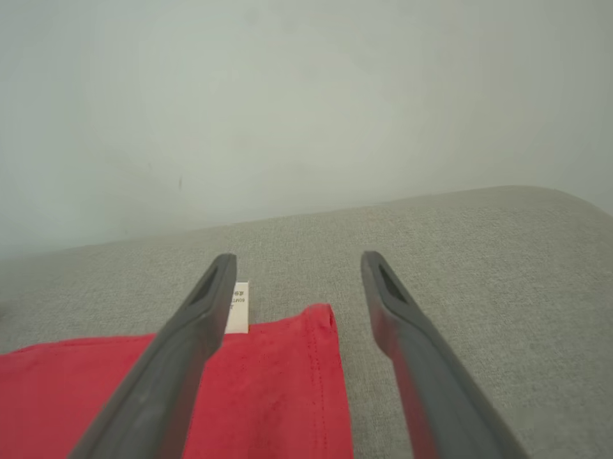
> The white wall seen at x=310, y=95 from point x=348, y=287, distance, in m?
roughly 0.281 m
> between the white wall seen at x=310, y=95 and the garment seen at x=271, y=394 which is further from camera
the white wall
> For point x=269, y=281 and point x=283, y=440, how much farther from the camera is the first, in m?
roughly 0.105 m
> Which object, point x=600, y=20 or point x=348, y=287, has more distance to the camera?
point x=600, y=20
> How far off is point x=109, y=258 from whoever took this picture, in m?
roughly 0.313 m
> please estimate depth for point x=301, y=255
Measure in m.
roughly 0.274 m
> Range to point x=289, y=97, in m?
roughly 0.411 m
